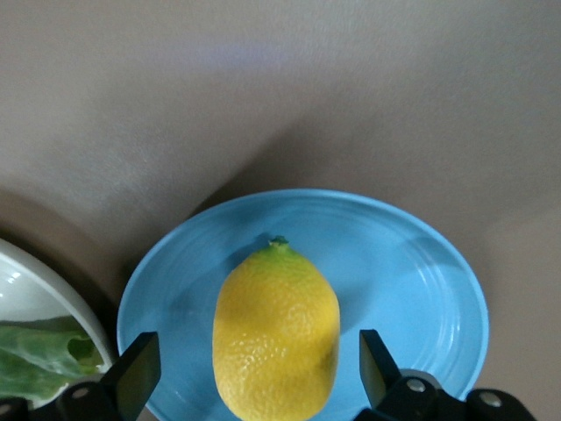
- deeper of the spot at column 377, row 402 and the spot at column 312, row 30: the spot at column 312, row 30
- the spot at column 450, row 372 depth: 19.8 centimeters
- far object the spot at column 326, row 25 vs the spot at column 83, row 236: the spot at column 83, row 236
